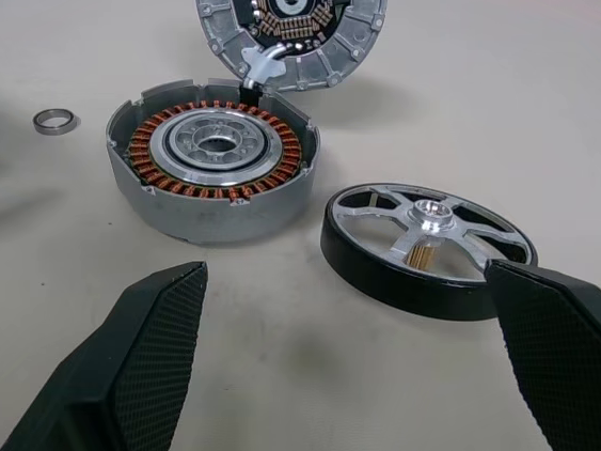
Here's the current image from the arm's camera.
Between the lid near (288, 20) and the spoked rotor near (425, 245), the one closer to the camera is the spoked rotor.
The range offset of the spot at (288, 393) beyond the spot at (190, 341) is 0.045 metres.
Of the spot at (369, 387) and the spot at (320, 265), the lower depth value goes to the spot at (369, 387).
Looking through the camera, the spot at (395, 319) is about 0.164 metres away.
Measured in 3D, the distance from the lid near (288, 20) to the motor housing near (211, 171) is 0.090 metres.
